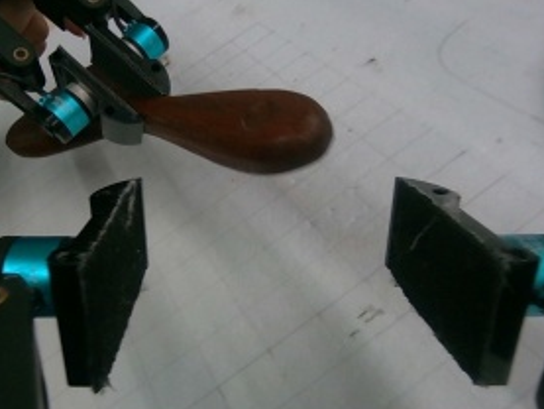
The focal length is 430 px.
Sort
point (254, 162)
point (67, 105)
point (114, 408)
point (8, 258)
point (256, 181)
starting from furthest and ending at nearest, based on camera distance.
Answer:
point (256, 181), point (114, 408), point (67, 105), point (254, 162), point (8, 258)

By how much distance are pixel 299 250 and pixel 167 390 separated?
0.259ft

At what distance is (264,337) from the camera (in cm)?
17.2

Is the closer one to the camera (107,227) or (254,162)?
(107,227)

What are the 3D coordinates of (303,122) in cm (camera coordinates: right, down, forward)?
(0.7, -2.0, 10.5)

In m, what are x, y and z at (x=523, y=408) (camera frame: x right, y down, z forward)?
(0.075, 0.061, 0.139)

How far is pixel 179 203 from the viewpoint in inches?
8.84

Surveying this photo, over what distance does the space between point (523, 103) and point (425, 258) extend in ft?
0.471

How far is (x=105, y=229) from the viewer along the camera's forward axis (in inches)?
3.08

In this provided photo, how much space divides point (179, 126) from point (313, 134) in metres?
0.049

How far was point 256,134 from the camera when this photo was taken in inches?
4.31

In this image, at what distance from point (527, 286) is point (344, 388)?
96 mm

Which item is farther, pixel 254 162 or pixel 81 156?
pixel 81 156

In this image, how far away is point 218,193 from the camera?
22.1cm

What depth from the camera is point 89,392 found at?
0.178 meters

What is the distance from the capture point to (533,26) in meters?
0.226

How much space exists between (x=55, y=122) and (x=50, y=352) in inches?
4.54

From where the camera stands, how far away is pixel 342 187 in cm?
20.2

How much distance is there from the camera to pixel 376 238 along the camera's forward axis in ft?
0.601

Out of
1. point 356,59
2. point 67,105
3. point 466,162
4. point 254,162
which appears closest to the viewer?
point 254,162

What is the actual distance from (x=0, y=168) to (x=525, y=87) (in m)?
0.328

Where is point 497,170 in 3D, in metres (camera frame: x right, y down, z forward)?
(0.092, -0.014, 0.186)

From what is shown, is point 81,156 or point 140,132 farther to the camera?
point 81,156
